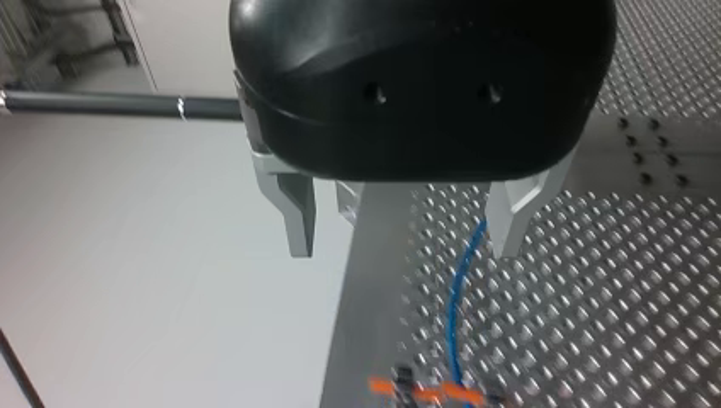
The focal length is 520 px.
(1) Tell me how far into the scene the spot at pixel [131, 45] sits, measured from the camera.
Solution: 2068 millimeters
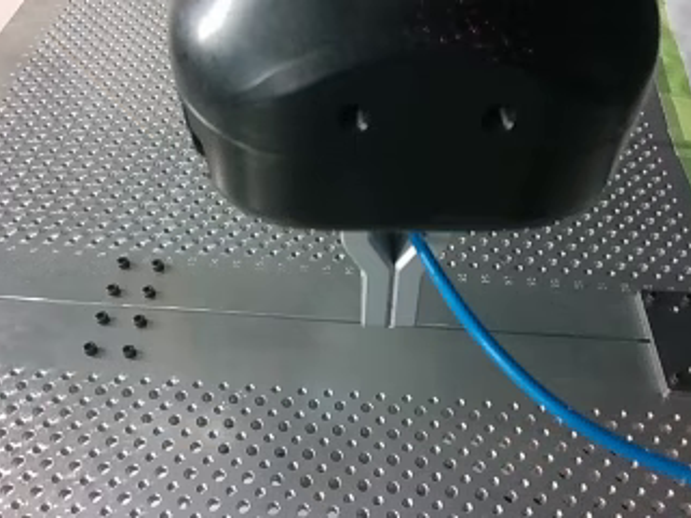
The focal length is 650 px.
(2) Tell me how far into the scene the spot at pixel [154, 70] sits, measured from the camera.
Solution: 777 millimeters
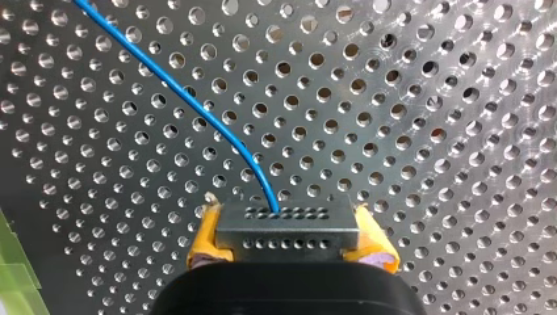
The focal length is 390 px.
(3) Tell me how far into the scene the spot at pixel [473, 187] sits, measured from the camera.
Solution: 245 millimeters
